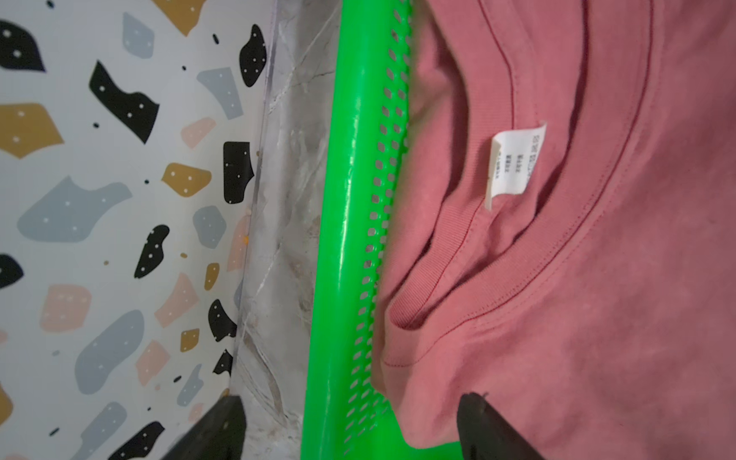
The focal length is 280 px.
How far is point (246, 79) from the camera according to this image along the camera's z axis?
0.262m

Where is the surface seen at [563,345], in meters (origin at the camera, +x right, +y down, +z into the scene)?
(0.090, 0.050, 0.134)

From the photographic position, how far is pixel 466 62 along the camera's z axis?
11.1cm

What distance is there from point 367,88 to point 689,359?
0.162 meters

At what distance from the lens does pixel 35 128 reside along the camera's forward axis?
0.148 metres

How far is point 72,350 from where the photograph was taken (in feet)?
0.575

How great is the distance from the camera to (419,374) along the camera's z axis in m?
0.125

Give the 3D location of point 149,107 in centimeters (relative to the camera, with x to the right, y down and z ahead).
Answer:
(-15.5, -8.1, 19.7)

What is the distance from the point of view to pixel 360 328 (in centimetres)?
12.9

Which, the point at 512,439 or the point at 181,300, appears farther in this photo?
the point at 181,300

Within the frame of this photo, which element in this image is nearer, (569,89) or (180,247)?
(569,89)

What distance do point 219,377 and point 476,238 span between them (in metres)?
0.297

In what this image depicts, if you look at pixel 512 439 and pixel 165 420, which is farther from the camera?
pixel 165 420

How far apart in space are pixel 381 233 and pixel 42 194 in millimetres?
196

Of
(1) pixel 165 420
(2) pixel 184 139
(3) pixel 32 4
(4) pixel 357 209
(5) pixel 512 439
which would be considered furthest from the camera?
(1) pixel 165 420

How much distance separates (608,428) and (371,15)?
191mm

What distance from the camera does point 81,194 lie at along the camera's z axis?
6.70 inches

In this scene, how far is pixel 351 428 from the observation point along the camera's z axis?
13.4cm

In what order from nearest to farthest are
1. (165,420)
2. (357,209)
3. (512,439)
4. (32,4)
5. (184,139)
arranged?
(512,439), (357,209), (32,4), (184,139), (165,420)

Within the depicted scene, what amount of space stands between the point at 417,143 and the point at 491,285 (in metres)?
0.068

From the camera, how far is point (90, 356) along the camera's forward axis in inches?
7.30

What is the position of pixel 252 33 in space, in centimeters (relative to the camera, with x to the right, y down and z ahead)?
(-10.5, -16.5, 26.0)

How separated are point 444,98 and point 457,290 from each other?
0.251ft
